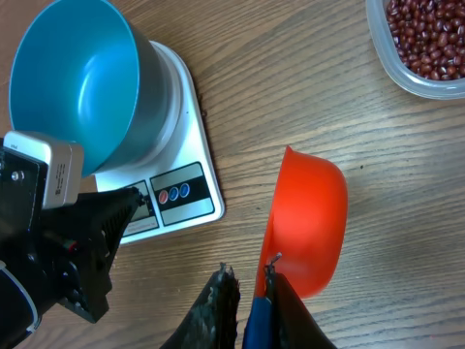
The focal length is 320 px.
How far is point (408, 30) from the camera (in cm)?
23.7
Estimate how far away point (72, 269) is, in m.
0.197
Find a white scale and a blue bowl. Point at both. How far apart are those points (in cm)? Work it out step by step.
White scale: at (171, 174), depth ≈ 33.4 cm
Blue bowl: at (89, 82), depth ≈ 35.0 cm
Gap across the image ≈ 14.1 cm
Depth gap = 35.0 - 33.4 = 1.6 cm
Distance = sqrt(gap across the image^2 + depth gap^2) = sqrt(14.1^2 + 1.6^2) = 14.2 cm
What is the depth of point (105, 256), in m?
0.218
